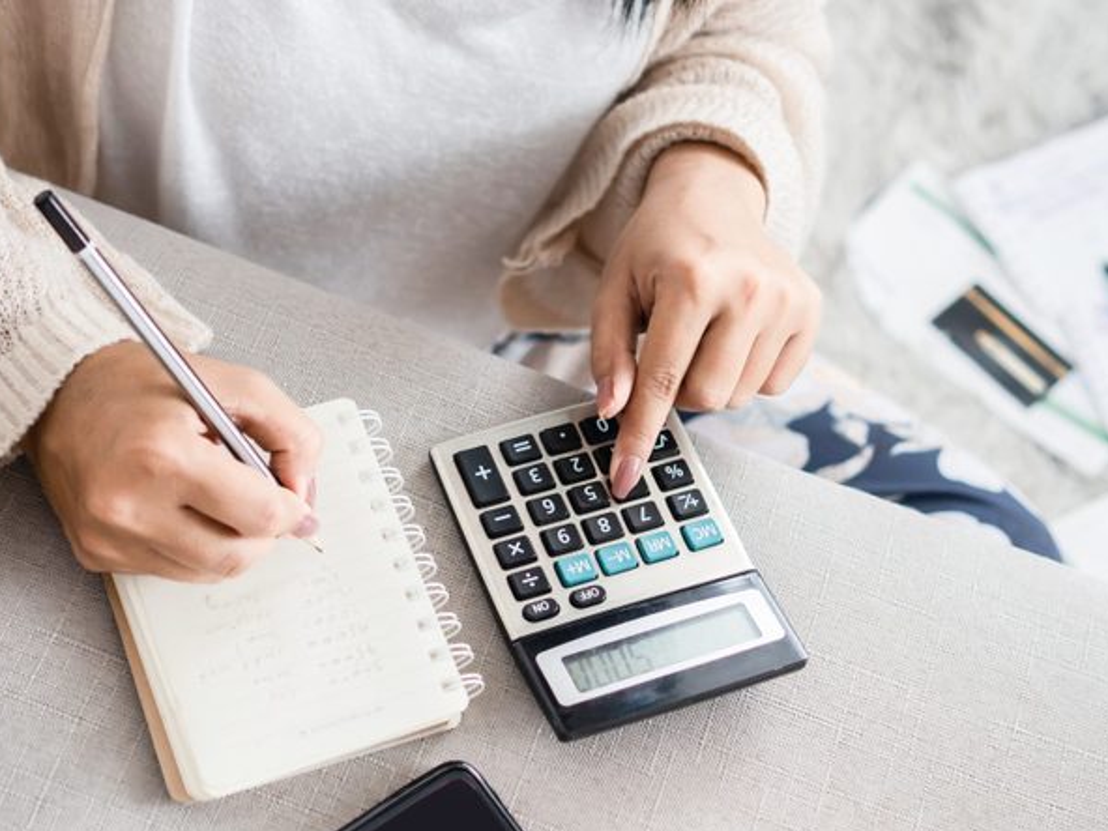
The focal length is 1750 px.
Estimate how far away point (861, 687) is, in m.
0.739
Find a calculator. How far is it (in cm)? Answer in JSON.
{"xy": [611, 569], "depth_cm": 73.8}
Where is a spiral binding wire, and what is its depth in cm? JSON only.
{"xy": [420, 556], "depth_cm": 73.3}
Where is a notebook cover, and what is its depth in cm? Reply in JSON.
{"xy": [146, 700], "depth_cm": 68.9}
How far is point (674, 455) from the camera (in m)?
0.769
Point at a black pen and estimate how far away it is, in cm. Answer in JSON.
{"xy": [154, 335], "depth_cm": 65.4}
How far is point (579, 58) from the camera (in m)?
0.884
